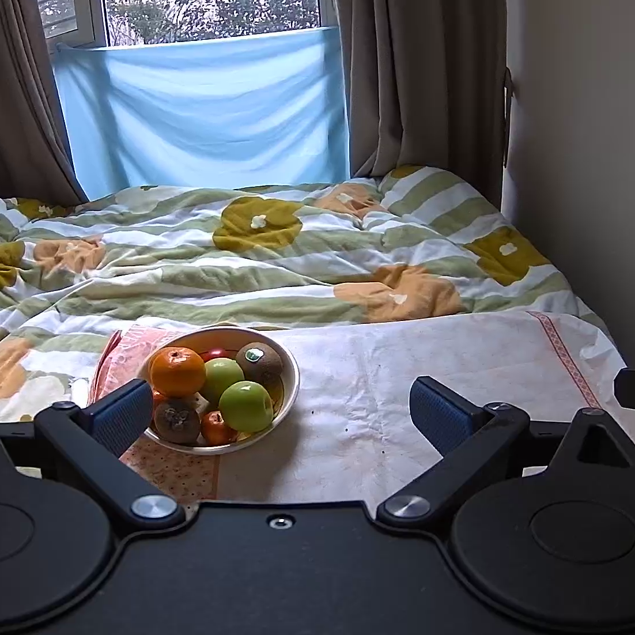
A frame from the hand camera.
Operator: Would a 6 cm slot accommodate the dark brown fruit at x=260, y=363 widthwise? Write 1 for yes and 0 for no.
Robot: 1
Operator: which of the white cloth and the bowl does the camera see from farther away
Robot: bowl
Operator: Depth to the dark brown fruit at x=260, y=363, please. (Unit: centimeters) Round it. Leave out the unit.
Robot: 49
